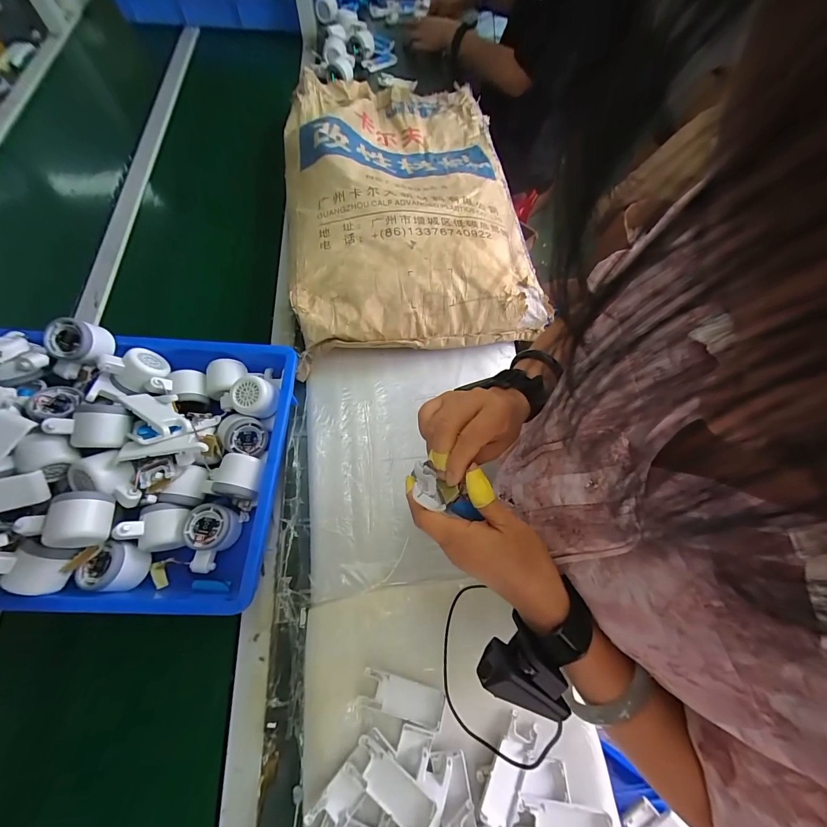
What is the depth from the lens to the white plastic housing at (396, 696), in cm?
42.5
